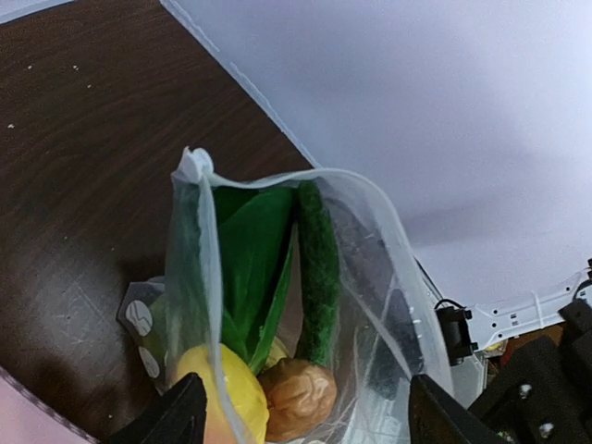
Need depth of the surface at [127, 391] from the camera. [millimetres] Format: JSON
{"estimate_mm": 219}
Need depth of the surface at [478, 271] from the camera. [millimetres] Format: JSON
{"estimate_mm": 609}
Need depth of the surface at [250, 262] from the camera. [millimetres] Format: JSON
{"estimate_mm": 168}
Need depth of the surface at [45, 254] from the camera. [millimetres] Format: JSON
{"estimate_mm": 207}
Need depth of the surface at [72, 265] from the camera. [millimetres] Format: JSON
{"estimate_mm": 223}
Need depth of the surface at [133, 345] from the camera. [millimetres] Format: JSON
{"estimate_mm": 240}
